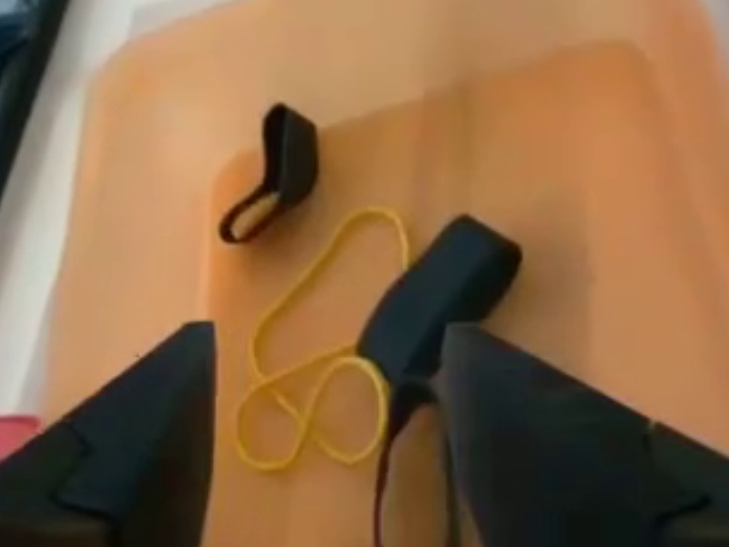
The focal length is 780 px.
What distance separates the orange bin located at [639, 164] from the camera? Roughly 245 mm.
Estimate the camera's range to point [375, 337]. Its depth is about 234 mm.
How far does point [320, 113] lie from the point of view of this shot? 296 mm from the camera.
Measure the straight-line distance from the orange bin located at [639, 164] to point [375, 337]. Around 95 mm.
Estimate how far from the lens point [272, 269] is. I'd estimate 281 mm.
Range to point [559, 243]? 244 mm, roughly.
